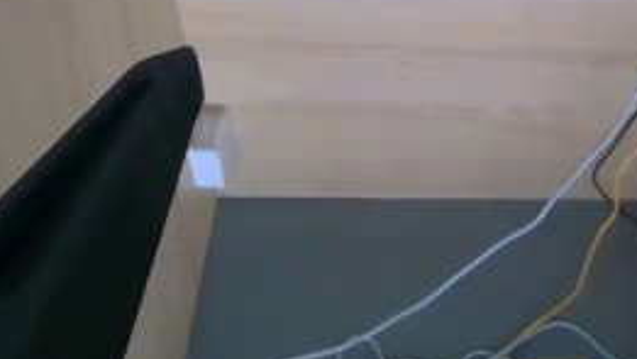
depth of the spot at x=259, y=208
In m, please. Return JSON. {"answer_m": 1.229}
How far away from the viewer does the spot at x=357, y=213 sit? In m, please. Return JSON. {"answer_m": 1.215}
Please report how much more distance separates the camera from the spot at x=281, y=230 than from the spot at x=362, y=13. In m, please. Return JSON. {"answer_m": 0.249}
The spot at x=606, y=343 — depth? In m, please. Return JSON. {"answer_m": 1.081}
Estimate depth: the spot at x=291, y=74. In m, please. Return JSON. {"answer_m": 1.037}
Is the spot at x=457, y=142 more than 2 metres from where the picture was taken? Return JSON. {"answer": false}
